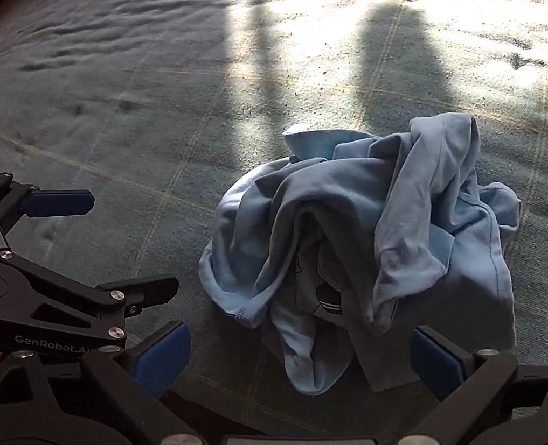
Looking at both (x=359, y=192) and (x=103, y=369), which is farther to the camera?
(x=359, y=192)

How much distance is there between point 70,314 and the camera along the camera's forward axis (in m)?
0.162

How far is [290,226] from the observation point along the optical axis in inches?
10.75

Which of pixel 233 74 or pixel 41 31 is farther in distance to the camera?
pixel 41 31

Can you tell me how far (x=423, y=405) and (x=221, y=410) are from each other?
171 millimetres

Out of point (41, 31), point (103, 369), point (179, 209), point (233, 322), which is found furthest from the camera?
point (41, 31)

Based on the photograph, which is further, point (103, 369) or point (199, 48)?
point (199, 48)

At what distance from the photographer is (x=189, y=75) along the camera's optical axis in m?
0.451

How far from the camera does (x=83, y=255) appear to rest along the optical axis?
1.396 ft

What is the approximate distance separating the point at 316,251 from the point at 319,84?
18.3 cm

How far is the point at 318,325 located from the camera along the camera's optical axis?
0.908ft

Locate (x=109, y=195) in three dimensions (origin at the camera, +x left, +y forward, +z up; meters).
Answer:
(0.190, 0.437, 0.032)

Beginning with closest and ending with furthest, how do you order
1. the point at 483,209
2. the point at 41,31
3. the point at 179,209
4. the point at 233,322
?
the point at 483,209
the point at 233,322
the point at 179,209
the point at 41,31

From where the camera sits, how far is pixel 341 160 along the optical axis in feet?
0.867

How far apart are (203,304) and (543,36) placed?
0.426 meters

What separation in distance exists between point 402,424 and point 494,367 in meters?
0.224

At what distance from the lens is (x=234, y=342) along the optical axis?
332 mm

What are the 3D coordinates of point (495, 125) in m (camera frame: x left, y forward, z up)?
(-0.187, 0.298, 0.085)

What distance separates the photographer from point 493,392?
7.0 cm

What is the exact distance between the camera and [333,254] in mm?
276

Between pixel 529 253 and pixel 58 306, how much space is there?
31.1 cm

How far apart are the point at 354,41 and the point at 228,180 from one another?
19.2cm

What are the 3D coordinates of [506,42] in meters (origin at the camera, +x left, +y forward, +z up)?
(-0.223, 0.316, 0.180)
